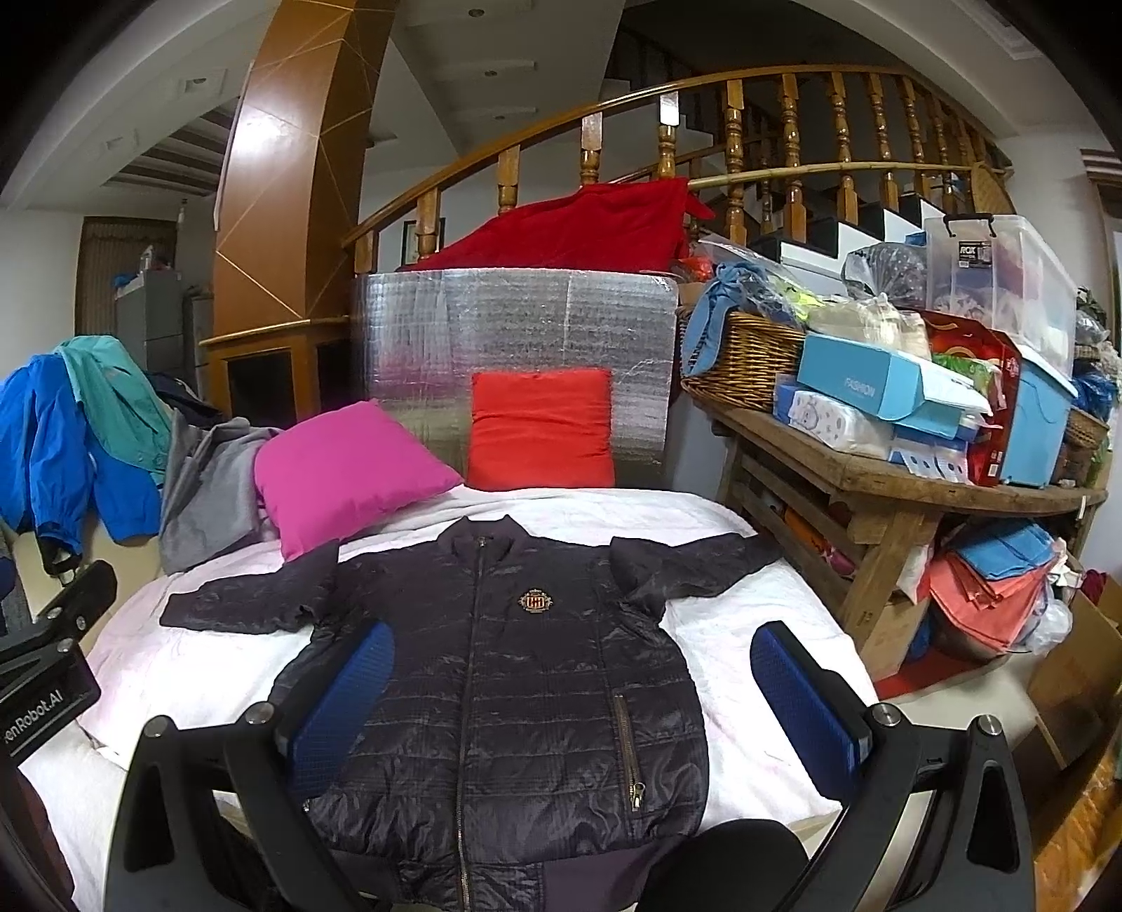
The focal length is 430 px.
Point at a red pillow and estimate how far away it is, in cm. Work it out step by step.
Pixel: (539, 428)
Endpoints: (471, 431), (610, 427)
Apparent size = √((610 − 471)² + (431 − 427)²) = 139 px
True size ≈ 39.8 cm
Distance from the camera = focal length × true size / apparent size = 430 × 39.8 / 139 = 123.1 cm
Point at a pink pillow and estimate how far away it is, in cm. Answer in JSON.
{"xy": [348, 466], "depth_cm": 78.2}
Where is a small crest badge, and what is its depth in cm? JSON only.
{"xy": [535, 600], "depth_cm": 62.5}
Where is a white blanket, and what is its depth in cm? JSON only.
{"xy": [754, 755], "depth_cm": 39.1}
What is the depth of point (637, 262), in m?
1.138
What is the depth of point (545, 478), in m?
1.118
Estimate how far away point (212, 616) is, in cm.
49.6
